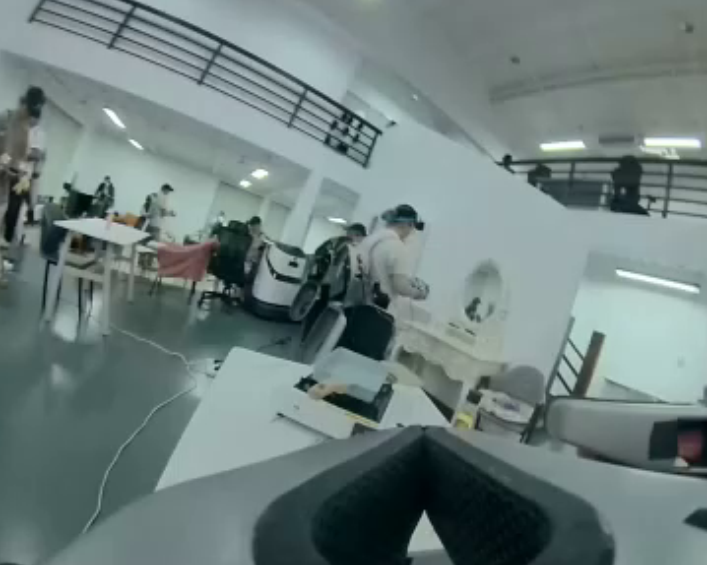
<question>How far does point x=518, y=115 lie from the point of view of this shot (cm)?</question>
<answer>565.1 cm.</answer>
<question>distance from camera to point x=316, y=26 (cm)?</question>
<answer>409.8 cm.</answer>
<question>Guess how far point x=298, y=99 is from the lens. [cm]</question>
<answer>435.0 cm.</answer>
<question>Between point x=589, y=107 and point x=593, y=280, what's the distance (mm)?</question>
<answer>3842 mm.</answer>
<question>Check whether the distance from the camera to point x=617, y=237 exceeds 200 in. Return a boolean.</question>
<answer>False</answer>
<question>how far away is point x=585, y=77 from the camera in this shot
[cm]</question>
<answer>378.3 cm.</answer>
